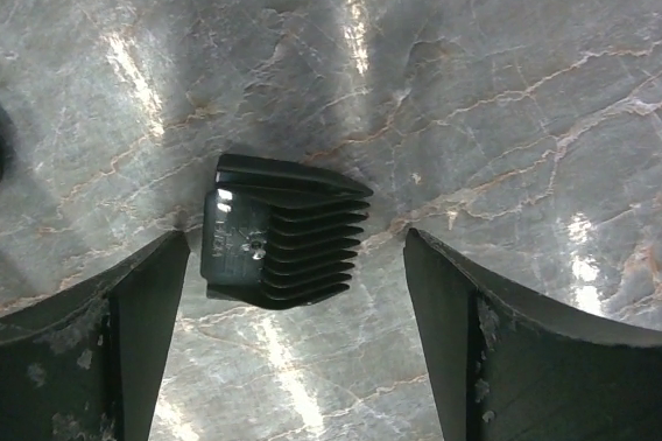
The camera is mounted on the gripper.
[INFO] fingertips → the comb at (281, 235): 1.0 cm
